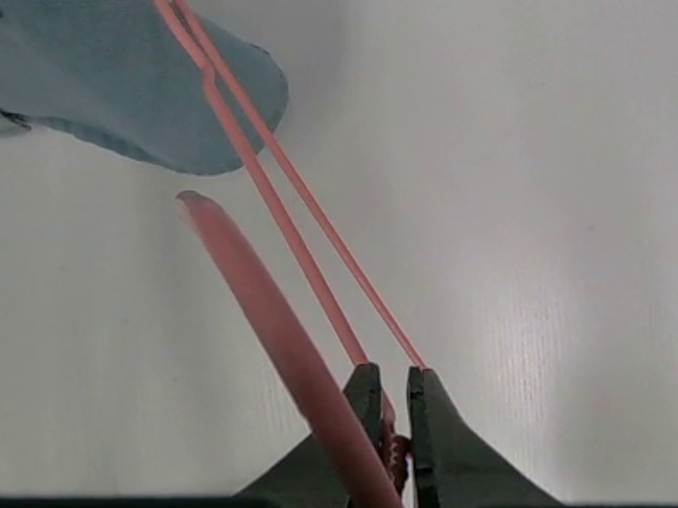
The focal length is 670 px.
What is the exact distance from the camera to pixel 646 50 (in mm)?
427

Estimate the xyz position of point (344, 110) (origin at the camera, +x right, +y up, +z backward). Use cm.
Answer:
(0.4, 9.6, -45.8)

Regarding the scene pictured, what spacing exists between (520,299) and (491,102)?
132 millimetres

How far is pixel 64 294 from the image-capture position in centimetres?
48.7

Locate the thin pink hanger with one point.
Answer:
(285, 218)

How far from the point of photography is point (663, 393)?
1.370 feet

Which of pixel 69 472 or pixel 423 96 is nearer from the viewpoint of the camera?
pixel 423 96

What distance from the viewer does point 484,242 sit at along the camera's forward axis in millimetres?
440

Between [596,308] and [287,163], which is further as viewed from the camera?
[287,163]

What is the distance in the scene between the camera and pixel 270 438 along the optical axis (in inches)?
18.09

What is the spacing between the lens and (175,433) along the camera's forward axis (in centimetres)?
47.1

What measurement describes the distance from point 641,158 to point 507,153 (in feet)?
0.288

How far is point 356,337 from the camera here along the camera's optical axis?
1.477ft

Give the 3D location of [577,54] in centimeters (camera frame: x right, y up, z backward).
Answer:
(15.7, 13.2, -43.4)

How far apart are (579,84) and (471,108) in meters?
0.073

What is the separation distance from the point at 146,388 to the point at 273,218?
0.487 feet

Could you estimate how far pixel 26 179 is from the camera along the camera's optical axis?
0.493 m
